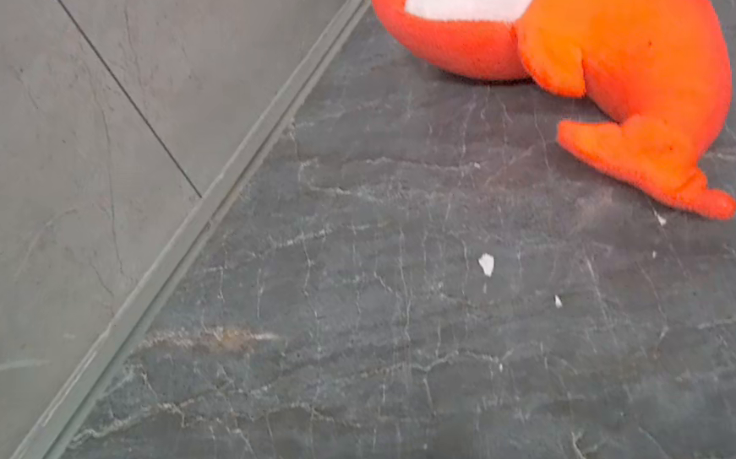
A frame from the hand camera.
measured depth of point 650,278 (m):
0.199
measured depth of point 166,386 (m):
0.250
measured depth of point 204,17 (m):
0.398
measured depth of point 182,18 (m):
0.382
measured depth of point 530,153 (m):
0.260
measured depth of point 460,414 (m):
0.195
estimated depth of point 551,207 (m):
0.236
